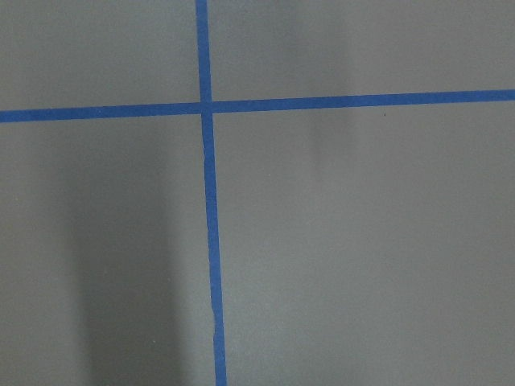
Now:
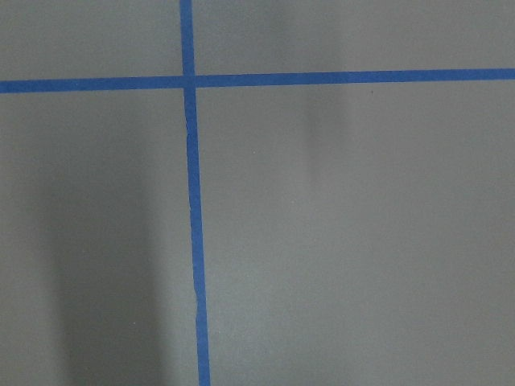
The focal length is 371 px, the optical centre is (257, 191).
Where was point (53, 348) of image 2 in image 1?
[77, 364]
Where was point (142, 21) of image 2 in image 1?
[161, 51]
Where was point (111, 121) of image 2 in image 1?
[132, 146]
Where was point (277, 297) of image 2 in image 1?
[292, 315]
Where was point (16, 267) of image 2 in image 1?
[42, 286]
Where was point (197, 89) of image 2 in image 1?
[214, 115]
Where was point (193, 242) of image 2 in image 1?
[210, 261]
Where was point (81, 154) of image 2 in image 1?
[104, 178]
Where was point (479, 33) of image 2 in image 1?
[488, 55]
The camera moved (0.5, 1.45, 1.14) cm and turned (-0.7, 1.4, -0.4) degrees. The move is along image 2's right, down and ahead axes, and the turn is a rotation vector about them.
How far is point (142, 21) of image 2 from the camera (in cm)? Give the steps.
Same point in image 1: (161, 51)
Lens distortion: small
Without the rotation = (161, 51) rotated by (0.7, -1.4, 0.4) degrees = (152, 44)
Shift in y = 44 − 21 = 23 px
Pixels from centre = 44 − 191 = -147 px
Depth = (focal length × move down − pixels from centre × move ahead) / shift = (371 × 1.45 − (-147) × 1.14) / 23 = (537.95 − (-167.58)) / 23 = 705.53 / 23 = 30.7 cm
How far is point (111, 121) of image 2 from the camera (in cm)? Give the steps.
Same point in image 1: (132, 146)
Lens distortion: small
Without the rotation = (132, 146) rotated by (0.7, -1.4, 0.4) degrees = (122, 140)
Shift in y = 140 − 121 = 19 px
Pixels from centre = 140 − 191 = -51 px
Depth = (focal length × move down − pixels from centre × move ahead) / shift = (371 × 1.45 − (-51) × 1.14) / 19 = (537.95 − (-58.14)) / 19 = 596.09 / 19 = 31.4 cm
